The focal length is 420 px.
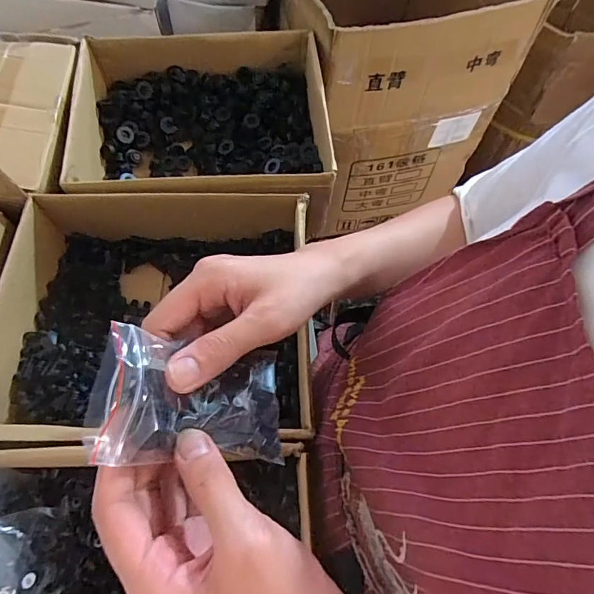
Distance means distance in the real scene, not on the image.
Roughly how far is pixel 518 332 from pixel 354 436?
0.12 meters

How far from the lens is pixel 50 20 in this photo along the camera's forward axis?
0.60 metres

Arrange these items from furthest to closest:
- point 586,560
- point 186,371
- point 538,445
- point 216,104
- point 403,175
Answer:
point 403,175
point 216,104
point 186,371
point 538,445
point 586,560

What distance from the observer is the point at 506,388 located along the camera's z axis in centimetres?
21.0

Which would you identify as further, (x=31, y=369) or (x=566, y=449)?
(x=31, y=369)

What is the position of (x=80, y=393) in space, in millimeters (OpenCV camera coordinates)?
(-222, 98, 424)

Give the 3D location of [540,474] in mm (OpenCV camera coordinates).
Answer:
(102, 75, 189)

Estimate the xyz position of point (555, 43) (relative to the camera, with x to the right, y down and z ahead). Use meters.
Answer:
(0.446, -0.440, 0.737)

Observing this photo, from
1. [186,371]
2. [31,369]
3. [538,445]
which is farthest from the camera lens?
[31,369]

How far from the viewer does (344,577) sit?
0.33 m

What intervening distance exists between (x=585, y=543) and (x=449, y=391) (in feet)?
0.27

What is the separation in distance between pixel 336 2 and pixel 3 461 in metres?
1.11

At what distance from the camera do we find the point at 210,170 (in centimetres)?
58.2

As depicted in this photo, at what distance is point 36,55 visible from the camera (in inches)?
19.76

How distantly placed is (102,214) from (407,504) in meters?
0.42

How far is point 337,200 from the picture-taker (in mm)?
814

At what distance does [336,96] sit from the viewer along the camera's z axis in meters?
0.59

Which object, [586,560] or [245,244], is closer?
[586,560]

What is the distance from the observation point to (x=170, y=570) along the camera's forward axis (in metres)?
0.19

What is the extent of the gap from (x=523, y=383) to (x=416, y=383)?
0.201 ft

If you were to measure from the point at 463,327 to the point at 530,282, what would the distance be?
40 millimetres

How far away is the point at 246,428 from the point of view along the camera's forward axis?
9.69 inches

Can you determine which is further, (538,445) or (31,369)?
(31,369)
